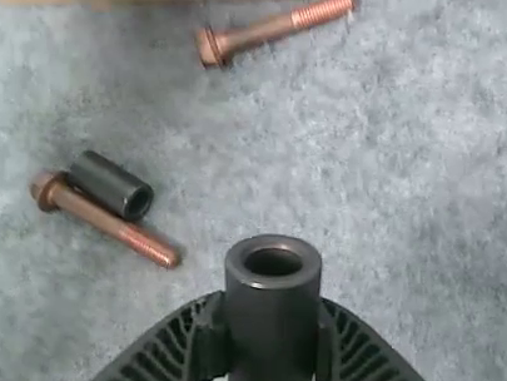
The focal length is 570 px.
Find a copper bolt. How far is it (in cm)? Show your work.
Location: (50, 192)
Opposite edges: (32, 182), (179, 255)
Apparent size = sqrt((179 - 32)^2 + (255 - 182)^2) = 164 px
Physical size: about 7.4 cm
Depth = focal length * physical size / apparent size = 570 * 7.4 / 164 = 25.7 cm
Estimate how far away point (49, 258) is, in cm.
25.2
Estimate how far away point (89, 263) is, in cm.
24.8
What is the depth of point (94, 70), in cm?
28.1
